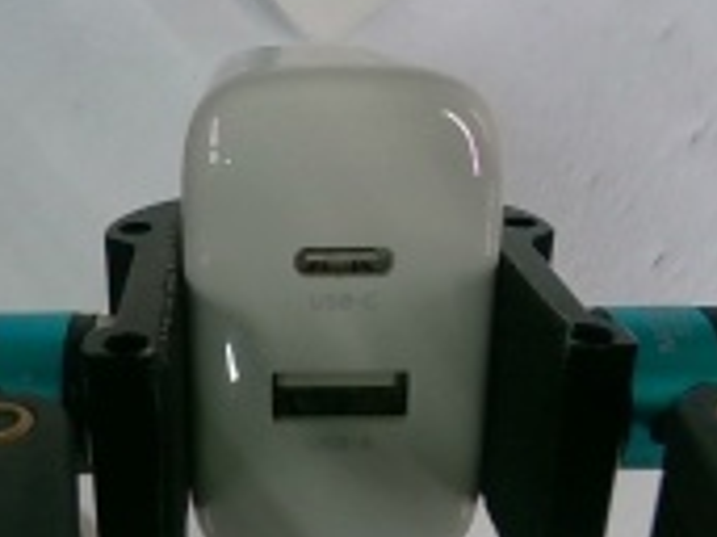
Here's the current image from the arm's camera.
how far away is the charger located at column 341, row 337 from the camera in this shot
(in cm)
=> Its depth is about 9.6 centimetres.
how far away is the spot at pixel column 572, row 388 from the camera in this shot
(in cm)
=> Its depth is about 8.5 centimetres.
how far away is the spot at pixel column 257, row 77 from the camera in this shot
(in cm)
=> Its depth is about 9.2 centimetres.
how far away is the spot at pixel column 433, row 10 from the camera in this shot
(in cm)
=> Its depth is about 23.3 centimetres.
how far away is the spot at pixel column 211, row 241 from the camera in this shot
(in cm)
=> Its depth is about 9.3 centimetres.
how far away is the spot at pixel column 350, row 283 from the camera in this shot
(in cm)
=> Its depth is about 9.5 centimetres.
